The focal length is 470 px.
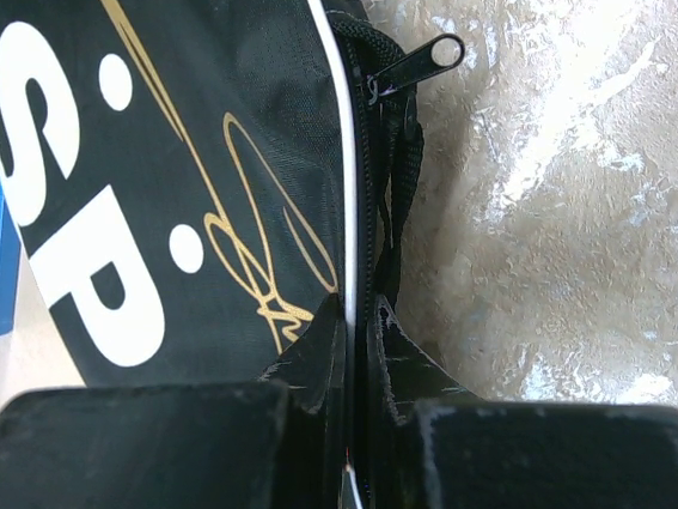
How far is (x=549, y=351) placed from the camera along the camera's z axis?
154mm

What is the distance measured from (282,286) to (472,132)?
0.084 meters

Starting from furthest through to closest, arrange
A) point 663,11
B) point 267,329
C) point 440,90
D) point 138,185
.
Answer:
point 138,185 > point 267,329 > point 440,90 > point 663,11

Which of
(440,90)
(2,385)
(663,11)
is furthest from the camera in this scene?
(2,385)

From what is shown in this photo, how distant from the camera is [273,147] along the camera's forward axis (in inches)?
6.31

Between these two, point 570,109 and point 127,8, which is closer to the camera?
point 570,109

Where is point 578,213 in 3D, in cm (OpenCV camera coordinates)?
(7.4, -1.3, 14.1)

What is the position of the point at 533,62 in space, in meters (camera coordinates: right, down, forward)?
(0.059, -0.058, 0.138)

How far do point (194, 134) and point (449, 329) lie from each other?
0.119m

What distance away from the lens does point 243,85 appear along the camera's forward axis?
16.2 centimetres

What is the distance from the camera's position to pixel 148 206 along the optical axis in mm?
199

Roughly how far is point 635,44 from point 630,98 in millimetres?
14

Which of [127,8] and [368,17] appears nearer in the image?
[368,17]

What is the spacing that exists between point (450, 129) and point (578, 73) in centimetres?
4.1

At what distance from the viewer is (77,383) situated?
1.022ft

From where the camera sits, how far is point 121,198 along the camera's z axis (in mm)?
207

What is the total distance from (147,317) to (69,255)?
0.189ft

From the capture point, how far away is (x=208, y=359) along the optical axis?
19.9 cm

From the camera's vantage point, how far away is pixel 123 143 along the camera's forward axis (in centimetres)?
19.9

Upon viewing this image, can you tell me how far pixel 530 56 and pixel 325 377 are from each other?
4.54 inches

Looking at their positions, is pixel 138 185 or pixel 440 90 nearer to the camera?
pixel 440 90

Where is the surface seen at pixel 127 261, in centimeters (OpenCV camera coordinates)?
(-9.4, 0.3, 21.4)

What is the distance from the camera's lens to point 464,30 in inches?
5.74
